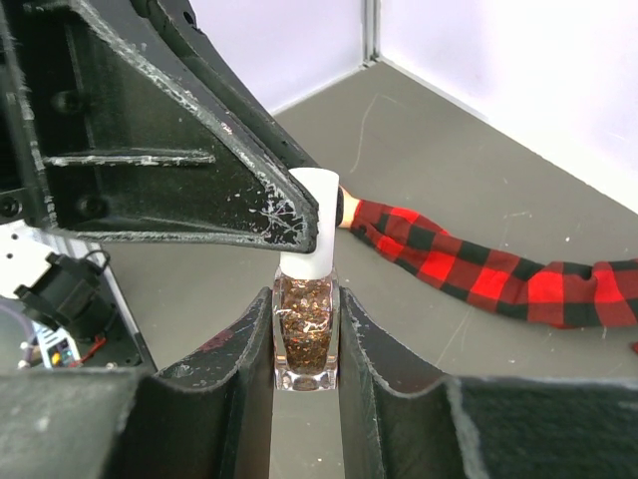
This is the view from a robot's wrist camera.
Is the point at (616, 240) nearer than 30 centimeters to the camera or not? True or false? False.
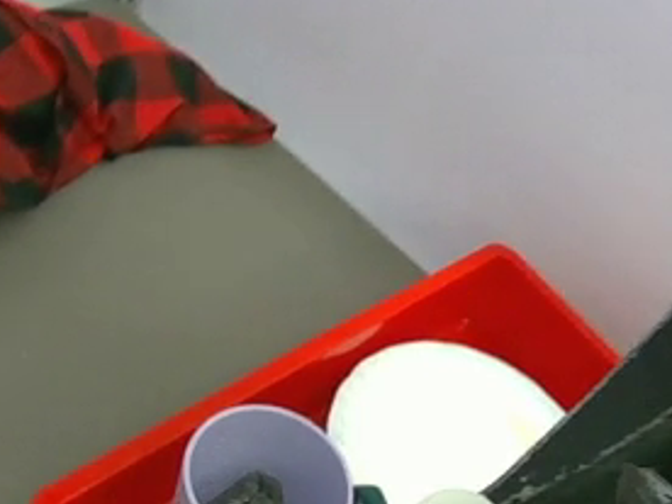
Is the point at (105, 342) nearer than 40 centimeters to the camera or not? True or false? False.
